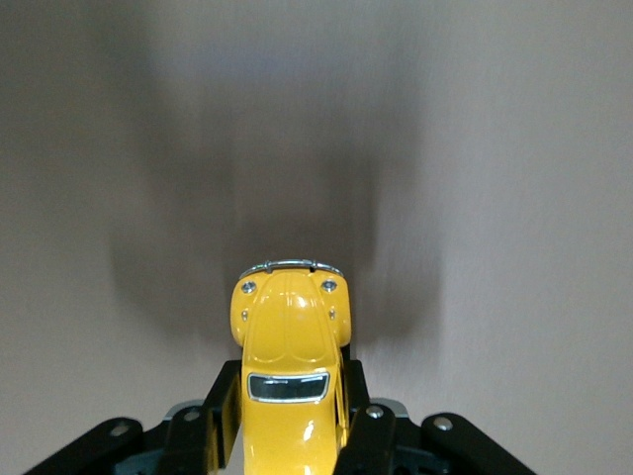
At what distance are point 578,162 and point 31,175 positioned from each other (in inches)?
8.82

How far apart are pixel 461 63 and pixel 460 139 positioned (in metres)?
0.028

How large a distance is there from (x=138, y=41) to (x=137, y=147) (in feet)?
0.136

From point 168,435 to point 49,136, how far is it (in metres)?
0.131

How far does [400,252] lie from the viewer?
159 millimetres

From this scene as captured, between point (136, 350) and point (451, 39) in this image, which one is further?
point (136, 350)

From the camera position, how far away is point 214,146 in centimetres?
15.5

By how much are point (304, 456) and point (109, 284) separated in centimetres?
10.8

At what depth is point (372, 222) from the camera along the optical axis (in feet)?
0.517

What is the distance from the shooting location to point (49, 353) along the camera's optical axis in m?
0.171

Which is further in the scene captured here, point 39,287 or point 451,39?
point 39,287

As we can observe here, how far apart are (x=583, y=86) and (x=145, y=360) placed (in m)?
0.213

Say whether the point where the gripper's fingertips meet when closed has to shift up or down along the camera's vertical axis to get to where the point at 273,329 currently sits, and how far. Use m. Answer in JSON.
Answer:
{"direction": "up", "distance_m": 0.029}

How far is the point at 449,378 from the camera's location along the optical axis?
0.545 feet

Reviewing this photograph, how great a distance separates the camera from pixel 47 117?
15.6 centimetres

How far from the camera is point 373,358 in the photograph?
16.6 centimetres

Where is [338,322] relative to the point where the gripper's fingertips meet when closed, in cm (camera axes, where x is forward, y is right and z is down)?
(-2.5, 1.8, -3.0)

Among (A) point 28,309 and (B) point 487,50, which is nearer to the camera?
(B) point 487,50

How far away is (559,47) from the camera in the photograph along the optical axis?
144 mm

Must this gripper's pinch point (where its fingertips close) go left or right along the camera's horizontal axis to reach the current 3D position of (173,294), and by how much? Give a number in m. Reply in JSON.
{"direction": "left", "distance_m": 0.052}

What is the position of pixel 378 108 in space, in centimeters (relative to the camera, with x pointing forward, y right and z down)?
(15.0, 2.3, -5.1)

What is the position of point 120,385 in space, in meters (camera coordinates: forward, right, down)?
(0.172, -0.090, 0.066)

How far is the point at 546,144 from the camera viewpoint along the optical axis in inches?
5.91

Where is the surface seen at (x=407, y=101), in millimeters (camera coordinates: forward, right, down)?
(149, 35, -54)

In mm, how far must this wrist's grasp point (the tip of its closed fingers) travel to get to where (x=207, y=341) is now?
41
